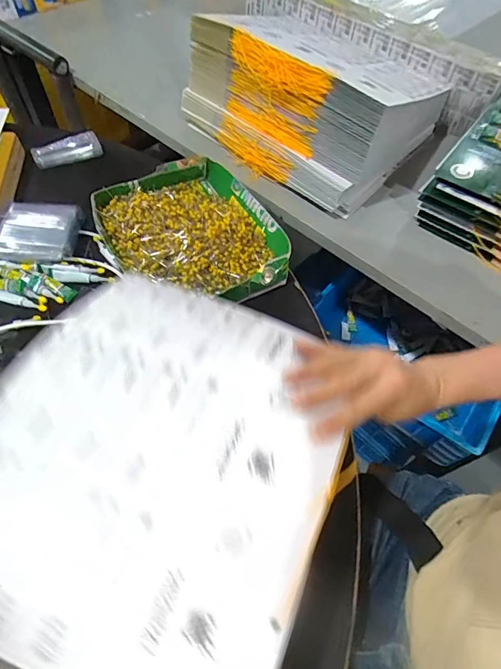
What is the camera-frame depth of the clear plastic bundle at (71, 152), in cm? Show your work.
Opposite edges: (33, 159), (100, 142)
Physical size parallel to the image plane ≈ 11.7 cm
Apparent size = √((100 - 33)² + (159 - 142)²) = 69 px
Focal length ≈ 420 px
Distance = focal length × physical size / apparent size = 420 × 11.7 / 69 = 71.2 cm
